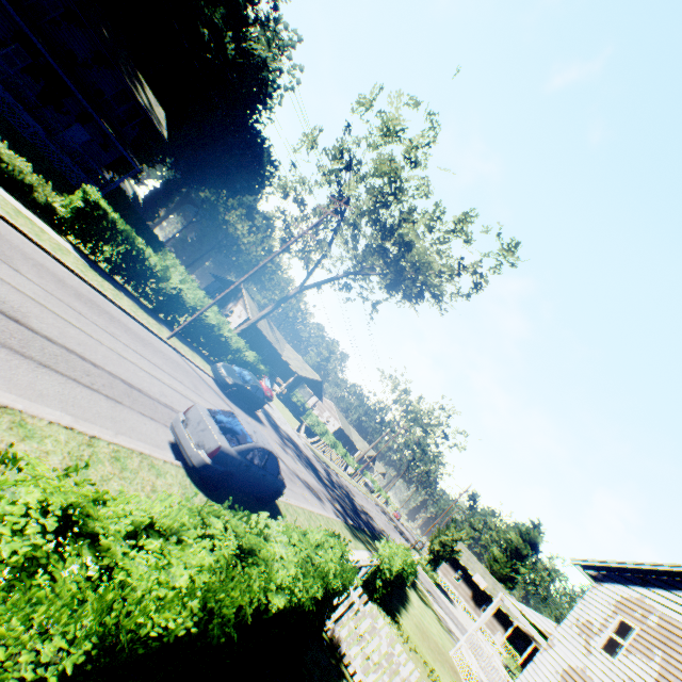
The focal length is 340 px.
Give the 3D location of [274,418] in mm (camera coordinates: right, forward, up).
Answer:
(-5679, 29078, -6588)

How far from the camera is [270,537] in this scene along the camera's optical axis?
477 cm

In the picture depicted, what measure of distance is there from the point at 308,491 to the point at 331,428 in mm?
55447

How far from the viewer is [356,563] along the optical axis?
10812 mm

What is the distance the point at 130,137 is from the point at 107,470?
33541 mm

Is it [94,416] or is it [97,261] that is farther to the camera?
[97,261]

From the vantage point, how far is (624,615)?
1341 centimetres

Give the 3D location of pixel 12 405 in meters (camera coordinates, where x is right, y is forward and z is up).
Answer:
(-4.81, 4.99, -0.94)

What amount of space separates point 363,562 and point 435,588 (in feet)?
117

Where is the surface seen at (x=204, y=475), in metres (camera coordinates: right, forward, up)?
(-3.27, 8.15, -3.22)

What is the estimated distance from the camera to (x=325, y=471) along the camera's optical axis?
32.6 m

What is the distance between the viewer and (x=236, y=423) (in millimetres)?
9273

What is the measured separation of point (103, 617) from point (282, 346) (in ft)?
173

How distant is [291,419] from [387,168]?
101 feet

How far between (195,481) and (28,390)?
3919mm

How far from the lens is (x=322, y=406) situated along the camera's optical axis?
3024 inches

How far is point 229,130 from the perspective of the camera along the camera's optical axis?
51.8 meters

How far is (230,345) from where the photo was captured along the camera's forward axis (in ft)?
77.7

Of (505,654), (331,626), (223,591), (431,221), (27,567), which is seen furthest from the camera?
(505,654)

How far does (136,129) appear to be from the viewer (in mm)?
29062

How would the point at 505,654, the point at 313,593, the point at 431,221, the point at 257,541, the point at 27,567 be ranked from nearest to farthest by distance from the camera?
the point at 27,567
the point at 257,541
the point at 313,593
the point at 431,221
the point at 505,654

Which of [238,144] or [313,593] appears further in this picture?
[238,144]

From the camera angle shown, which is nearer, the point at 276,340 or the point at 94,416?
the point at 94,416
